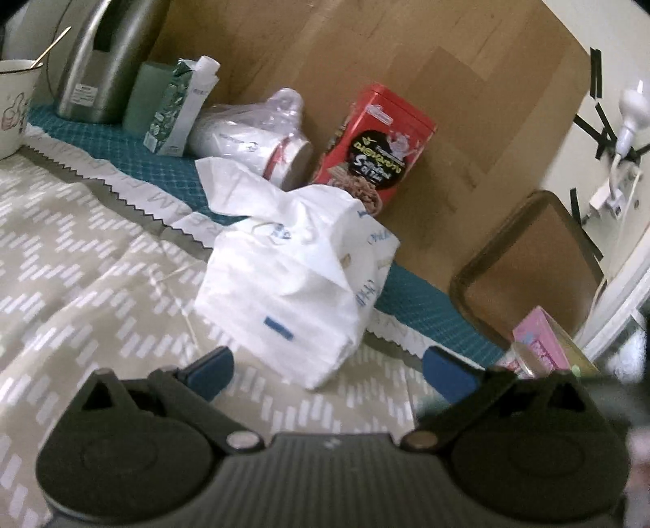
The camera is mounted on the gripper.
(1) I want to know how far the teal mat at column 423, row 303 is from the camera.
Solution: 0.364 m.
(2) Estimate the camera's range to pixel column 312, row 45.
Solution: 0.319 m.
(3) Is the separation between the brown wooden board at column 406, row 52 and the camera under 0.25 m? True or false?
Solution: False.
(4) Work out how far the red snack box at column 371, row 146 is from the camera's viewpoint.
Solution: 0.294 m.
(5) Could you check if pixel column 484, row 319 is closer to the camera than 0.3 m? True or false?
Solution: False.
(6) Need depth of pixel column 466, row 172 from the camera.
Solution: 0.407 m.
(7) How far does the camera sit from pixel column 456, row 249?
Solution: 0.472 m.
(8) Pixel column 247, row 420 and pixel column 330, row 165: which one is nearer to the camera?
Solution: Pixel column 247, row 420.
